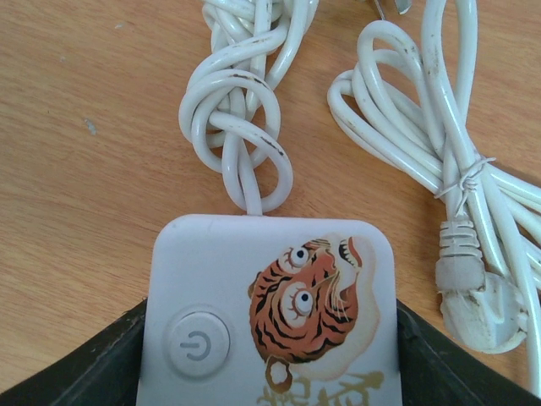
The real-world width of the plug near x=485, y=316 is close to 27 mm.
